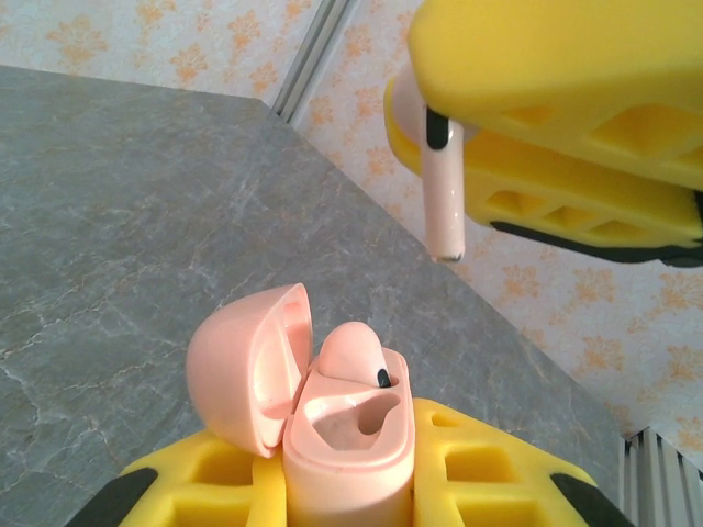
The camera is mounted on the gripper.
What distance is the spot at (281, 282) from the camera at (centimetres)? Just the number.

39.4

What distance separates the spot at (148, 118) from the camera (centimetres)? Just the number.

48.8

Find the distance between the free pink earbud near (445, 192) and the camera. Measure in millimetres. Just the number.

63

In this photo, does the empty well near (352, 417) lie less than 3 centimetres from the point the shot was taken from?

No.

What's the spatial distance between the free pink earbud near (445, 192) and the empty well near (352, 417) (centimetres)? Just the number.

4.0

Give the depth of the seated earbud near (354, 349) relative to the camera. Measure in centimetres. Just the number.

8.1

